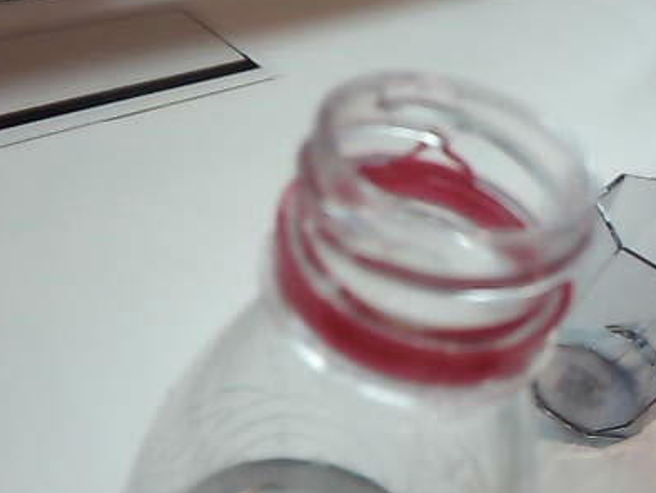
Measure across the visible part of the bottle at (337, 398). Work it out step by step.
Actual size ≈ 15.7 cm
Endpoints: (190, 370), (531, 436)
Apparent size = √((531 − 190)² + (436 − 370)²) = 347 px
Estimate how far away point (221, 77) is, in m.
0.524
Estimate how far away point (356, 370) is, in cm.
35.5
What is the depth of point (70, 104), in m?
0.459
